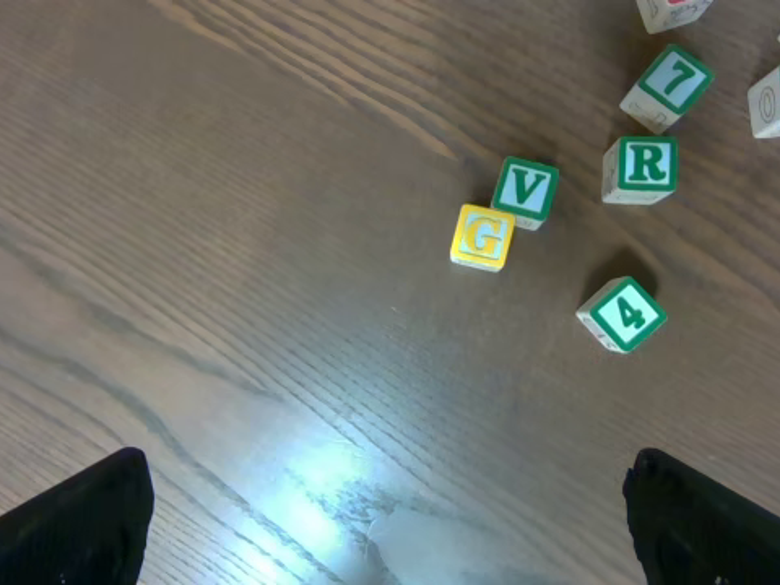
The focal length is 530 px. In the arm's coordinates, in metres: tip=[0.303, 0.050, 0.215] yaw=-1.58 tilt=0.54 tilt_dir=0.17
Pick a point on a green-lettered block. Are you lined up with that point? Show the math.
Green-lettered block: pixel (619, 314)
Spot straight below the gripper: (419, 376)
Gap right in the picture ≈ 0.106 m
Gap up in the picture ≈ 0.037 m
Picture right, in the arm's axes = (cos(yaw), sin(yaw)) = (cos(-1.58), sin(-1.58)) = (-0.009, -1.000)
Picture up, in the arm's axes = (-sin(yaw), cos(yaw)) = (1.000, -0.009)
Move = gap right × picture right + gap up × picture up = 0.106 × (-0.009, -1.000) + 0.037 × (1.000, -0.009) = (0.036, -0.106) m
New position = tip + move = (0.303, 0.050) + (0.036, -0.106) = (0.339, -0.056) m
Distance to move = √(0.036² + (-0.106)²) = 0.112 m
Lined up (within 0.02 m)? 0.112 ≥ 0.02, so no
